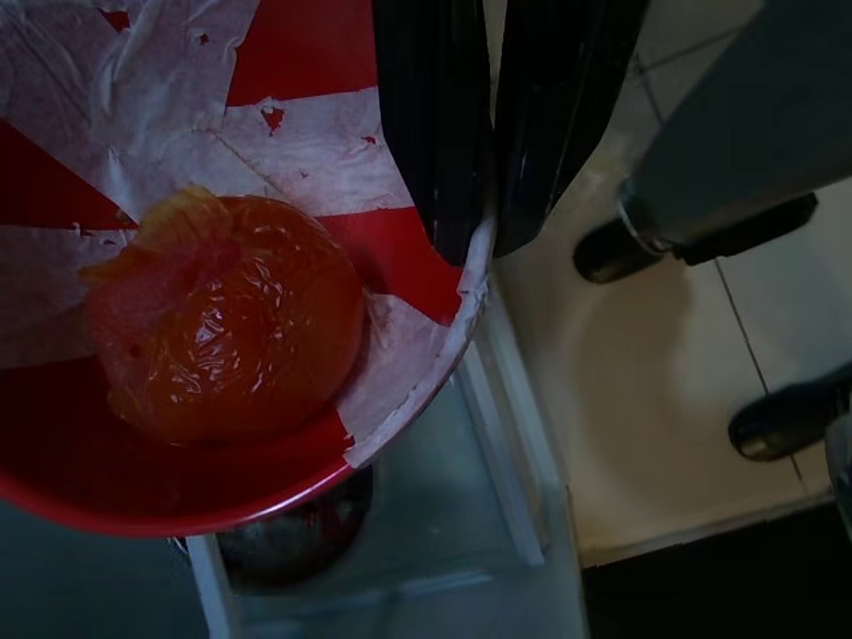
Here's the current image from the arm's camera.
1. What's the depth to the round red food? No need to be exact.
117 mm.
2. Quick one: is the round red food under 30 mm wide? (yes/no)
No.
